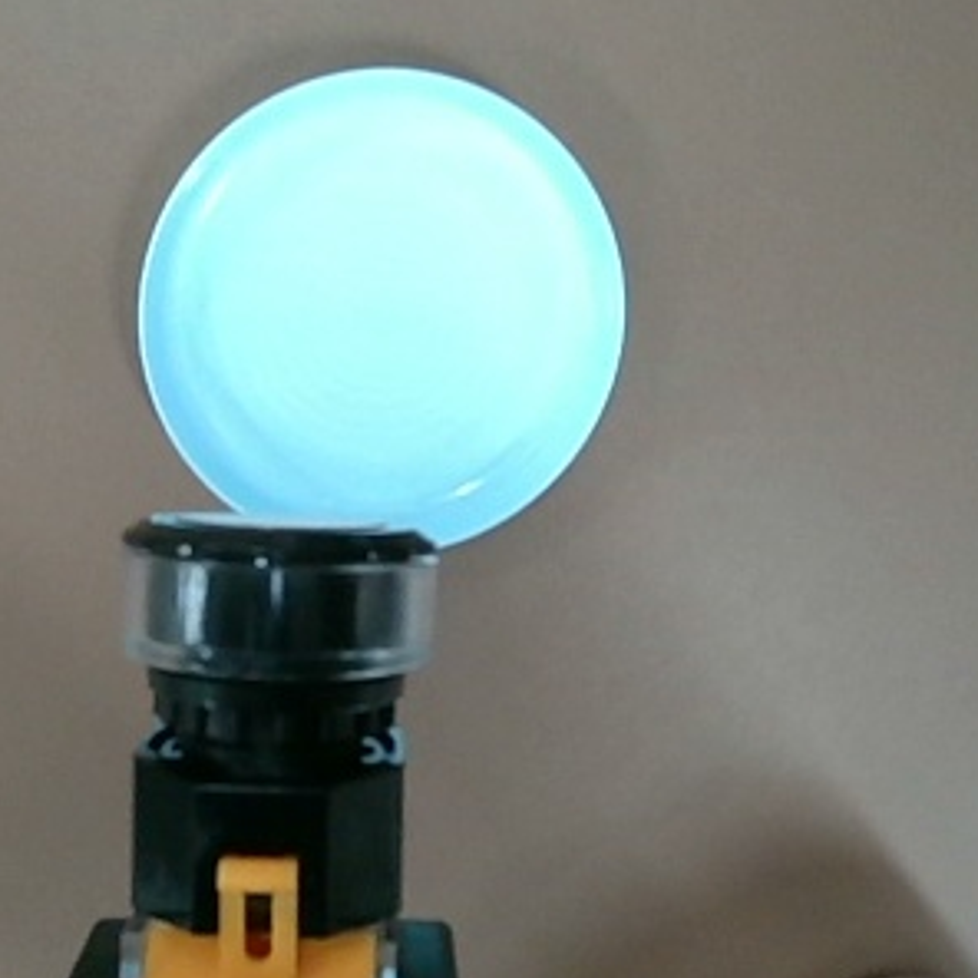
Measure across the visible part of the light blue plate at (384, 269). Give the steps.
Actual size ≈ 18.5 cm
Opposite edges: (145, 261), (621, 337)
Size in pixels = sqrt((621 - 145)^2 + (337 - 261)^2) = 482 px
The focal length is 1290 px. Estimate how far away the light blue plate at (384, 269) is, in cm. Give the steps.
Depth = focal length * actual size / size in pixels = 1290 * 18.5 / 482 = 49.5 cm
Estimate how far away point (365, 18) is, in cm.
46.9
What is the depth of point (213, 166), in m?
0.47
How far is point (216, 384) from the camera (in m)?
0.51
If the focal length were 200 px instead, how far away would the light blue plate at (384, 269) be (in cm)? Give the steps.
Depth = focal length * actual size / size in pixels = 200 * 18.5 / 482 = 7.7 cm
